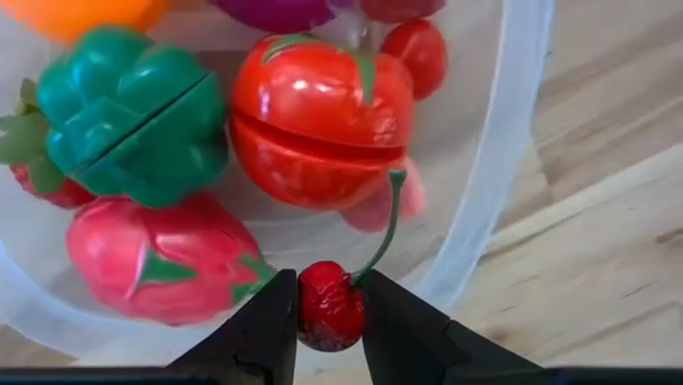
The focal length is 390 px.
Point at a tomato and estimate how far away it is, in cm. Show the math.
Position in the image: (415, 44)
Edge pixels: (400, 25), (440, 83)
Span in the image = sqrt((440 - 400)^2 + (83 - 25)^2) = 70 px
Real span ≈ 2.2 cm
Depth = focal length * real span / span in the image = 390 * 2.2 / 70 = 12.3 cm
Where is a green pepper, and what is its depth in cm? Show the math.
Position in the image: (133, 107)
Edge pixels: (105, 194), (162, 45)
Span in the image = sqrt((162 - 105)^2 + (194 - 45)^2) = 160 px
Real span ≈ 4.4 cm
Depth = focal length * real span / span in the image = 390 * 4.4 / 160 = 10.7 cm
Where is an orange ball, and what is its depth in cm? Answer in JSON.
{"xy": [61, 18], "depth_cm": 10.0}
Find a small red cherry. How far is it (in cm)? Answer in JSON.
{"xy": [333, 315], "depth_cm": 9.4}
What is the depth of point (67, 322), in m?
0.184
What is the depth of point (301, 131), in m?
0.100
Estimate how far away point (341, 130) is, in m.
0.100
